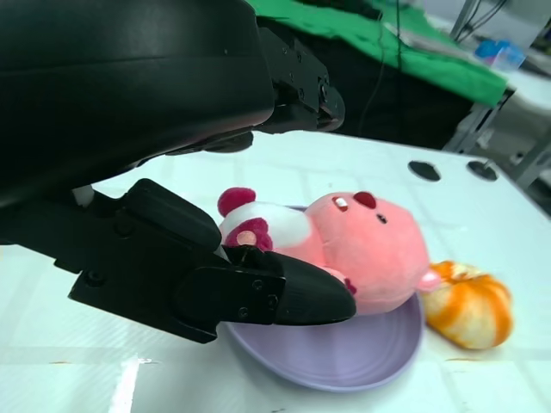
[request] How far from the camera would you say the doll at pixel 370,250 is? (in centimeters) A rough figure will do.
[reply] I'd say 25 cm.
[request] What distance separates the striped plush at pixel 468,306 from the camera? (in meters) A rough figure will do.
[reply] Maybe 0.32 m.
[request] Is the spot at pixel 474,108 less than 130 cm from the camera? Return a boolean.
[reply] True
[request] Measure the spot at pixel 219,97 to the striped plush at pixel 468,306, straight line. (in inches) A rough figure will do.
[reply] Straight line: 13 in.
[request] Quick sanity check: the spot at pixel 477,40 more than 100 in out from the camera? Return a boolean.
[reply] False
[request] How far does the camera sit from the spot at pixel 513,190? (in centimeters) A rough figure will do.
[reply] Around 62 cm.
